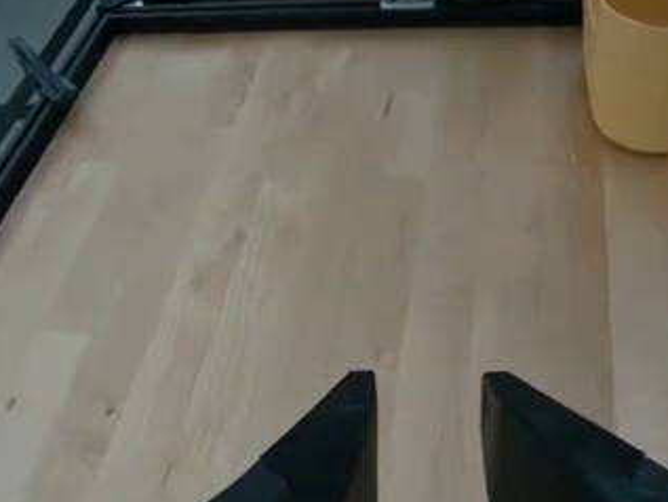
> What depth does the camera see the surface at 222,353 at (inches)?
About 18.1 in.
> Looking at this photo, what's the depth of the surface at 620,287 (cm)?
About 44.2 cm.
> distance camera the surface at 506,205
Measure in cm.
About 50.1 cm.
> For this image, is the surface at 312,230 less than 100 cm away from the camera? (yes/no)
Yes.
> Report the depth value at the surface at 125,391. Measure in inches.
About 17.8 in.
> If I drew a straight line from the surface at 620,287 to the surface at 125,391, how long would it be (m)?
About 0.335 m.
